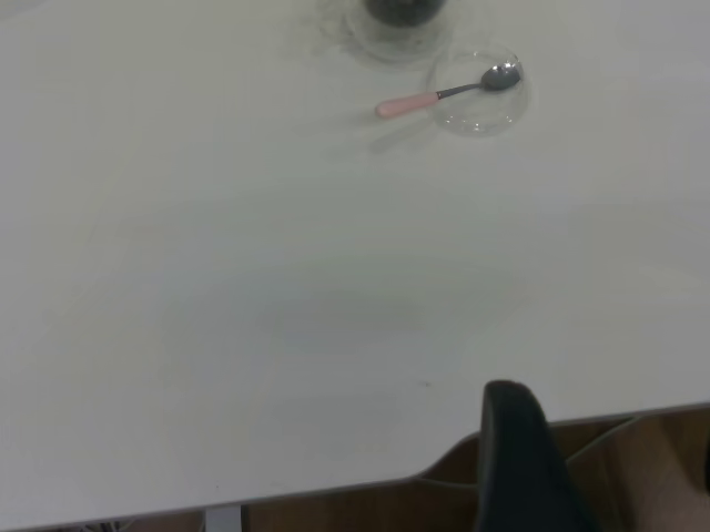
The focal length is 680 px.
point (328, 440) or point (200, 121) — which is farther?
point (200, 121)

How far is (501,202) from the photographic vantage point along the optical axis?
538mm

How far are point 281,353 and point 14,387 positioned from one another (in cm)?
18.7

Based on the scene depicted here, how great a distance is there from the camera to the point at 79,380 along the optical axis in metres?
0.484

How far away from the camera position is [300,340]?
0.493 meters

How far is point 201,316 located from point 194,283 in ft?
0.092

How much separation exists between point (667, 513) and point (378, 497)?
0.594 metres

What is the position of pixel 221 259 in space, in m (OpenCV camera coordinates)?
(-0.108, -0.011, 0.521)

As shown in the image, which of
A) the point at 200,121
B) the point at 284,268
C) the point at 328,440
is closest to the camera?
the point at 328,440

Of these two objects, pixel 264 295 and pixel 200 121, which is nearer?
pixel 264 295

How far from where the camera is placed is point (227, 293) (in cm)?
51.0

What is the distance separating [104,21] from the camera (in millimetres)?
622

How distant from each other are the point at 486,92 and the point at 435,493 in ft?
3.350

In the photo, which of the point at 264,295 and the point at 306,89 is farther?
the point at 306,89

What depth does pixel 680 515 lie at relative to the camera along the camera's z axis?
4.621ft

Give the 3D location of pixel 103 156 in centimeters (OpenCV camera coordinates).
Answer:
(-21.2, -9.6, 56.2)

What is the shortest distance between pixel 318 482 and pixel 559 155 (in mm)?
318

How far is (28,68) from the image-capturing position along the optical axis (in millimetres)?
601

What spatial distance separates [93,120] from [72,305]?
0.553 ft

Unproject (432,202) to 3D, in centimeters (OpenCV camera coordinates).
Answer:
(5.5, -5.7, 53.9)

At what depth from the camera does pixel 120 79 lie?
595 millimetres

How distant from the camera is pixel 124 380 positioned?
0.483 m

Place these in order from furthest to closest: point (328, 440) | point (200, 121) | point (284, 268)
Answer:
point (200, 121), point (284, 268), point (328, 440)
